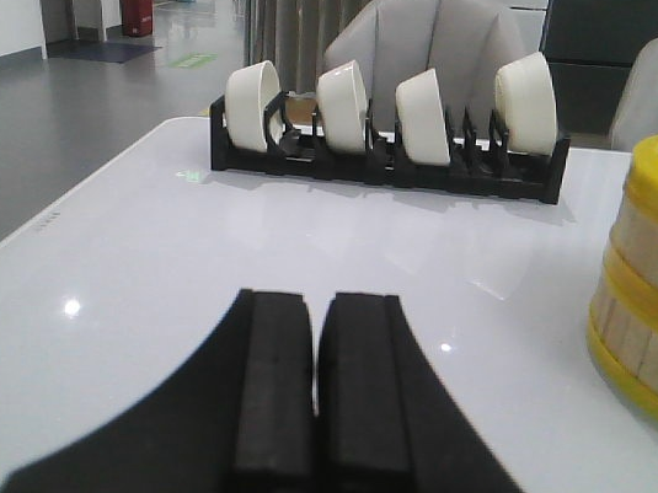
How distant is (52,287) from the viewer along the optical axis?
18.50 inches

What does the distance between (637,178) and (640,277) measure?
2.43 inches

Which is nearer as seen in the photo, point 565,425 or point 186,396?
point 186,396

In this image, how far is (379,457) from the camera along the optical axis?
7.7cm

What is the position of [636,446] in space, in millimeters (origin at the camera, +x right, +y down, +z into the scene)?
(176, 114, 363)

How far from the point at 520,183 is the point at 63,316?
1.600 ft

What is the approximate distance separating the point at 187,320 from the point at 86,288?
9.3cm

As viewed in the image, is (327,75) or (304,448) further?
(327,75)

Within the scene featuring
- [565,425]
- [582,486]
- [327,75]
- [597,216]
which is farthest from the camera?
[327,75]

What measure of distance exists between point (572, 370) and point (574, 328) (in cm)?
5.5

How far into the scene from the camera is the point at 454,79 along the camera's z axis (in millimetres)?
1456

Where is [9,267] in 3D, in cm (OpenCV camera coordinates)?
(-26.0, 1.7, 49.1)

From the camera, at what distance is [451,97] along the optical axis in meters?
1.467

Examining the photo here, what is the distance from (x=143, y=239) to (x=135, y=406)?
0.494 meters

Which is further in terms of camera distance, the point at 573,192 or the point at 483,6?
the point at 483,6

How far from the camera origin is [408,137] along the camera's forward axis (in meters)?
0.681

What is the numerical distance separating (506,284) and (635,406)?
0.149 m

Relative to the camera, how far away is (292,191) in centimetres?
67.4

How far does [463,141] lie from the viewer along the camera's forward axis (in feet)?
2.660

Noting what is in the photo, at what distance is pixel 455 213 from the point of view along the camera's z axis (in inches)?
25.45

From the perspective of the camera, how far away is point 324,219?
2.013 ft

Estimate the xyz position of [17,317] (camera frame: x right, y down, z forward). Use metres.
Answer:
(-0.221, 0.050, 0.432)

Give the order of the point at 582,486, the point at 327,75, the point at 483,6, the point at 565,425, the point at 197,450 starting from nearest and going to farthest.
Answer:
the point at 197,450
the point at 582,486
the point at 565,425
the point at 327,75
the point at 483,6
